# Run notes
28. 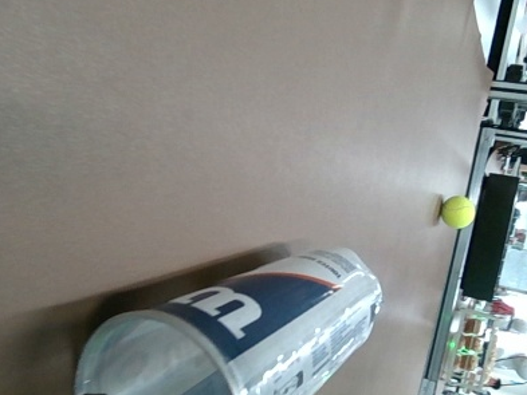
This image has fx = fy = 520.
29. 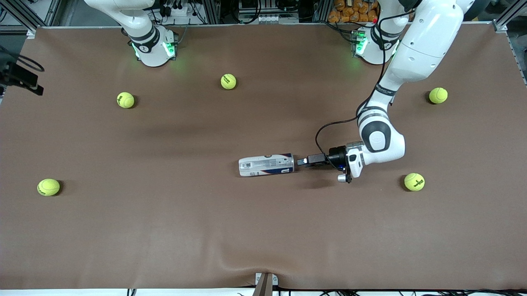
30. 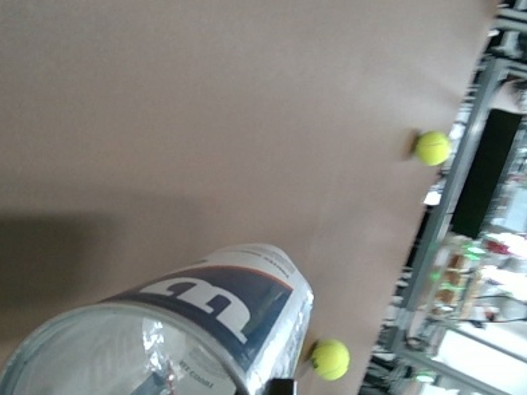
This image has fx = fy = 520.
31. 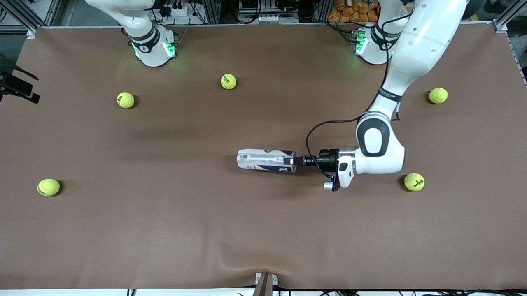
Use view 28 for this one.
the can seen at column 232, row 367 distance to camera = 18.8cm.
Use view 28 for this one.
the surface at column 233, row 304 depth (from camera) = 22.0cm.
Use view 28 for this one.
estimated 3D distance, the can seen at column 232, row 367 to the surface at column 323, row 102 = 23.7cm.
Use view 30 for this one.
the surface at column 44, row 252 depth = 30.0cm.
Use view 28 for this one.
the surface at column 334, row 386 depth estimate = 56.0cm.
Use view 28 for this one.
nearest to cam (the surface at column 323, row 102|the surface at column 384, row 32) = The surface at column 323, row 102.
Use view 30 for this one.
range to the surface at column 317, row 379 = 99.3cm.
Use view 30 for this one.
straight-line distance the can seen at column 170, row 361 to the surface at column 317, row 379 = 82.2cm.
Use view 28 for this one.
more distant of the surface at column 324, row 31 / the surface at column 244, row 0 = The surface at column 324, row 31.
